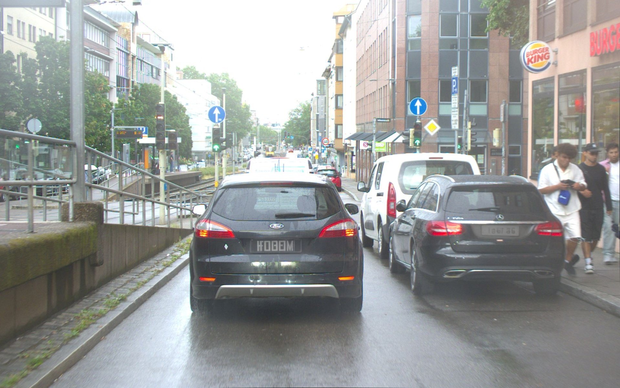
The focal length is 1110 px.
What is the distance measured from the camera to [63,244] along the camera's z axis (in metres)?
10.2

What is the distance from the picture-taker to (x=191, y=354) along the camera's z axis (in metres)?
10.2

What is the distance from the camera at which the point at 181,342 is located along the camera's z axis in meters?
10.1

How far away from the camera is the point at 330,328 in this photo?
10.6 meters

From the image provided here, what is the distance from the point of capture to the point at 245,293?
1058cm

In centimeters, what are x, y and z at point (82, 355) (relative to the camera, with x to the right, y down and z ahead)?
(-178, 130, 874)

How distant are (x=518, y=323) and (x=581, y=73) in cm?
1086

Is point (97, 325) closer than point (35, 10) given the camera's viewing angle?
Yes

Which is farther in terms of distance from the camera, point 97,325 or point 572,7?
point 572,7

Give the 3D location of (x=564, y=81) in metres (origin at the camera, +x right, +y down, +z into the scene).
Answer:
(5.19, -2.18, 22.42)

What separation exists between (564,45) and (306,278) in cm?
1366

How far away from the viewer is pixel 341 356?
9883 mm

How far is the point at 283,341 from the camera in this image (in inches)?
412

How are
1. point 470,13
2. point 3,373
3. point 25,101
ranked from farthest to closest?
point 25,101, point 470,13, point 3,373

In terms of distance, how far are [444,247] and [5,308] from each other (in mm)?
5662

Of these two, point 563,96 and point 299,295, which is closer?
point 299,295

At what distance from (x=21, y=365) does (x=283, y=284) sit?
307 centimetres

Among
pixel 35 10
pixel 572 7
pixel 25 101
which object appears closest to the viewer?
pixel 35 10

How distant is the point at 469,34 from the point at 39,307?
159ft

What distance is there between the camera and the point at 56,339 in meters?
9.40

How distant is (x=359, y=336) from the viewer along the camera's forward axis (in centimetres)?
1047

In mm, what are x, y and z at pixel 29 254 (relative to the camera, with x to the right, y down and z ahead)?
(-2239, 517, 8902)

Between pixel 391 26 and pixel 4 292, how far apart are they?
6112 cm
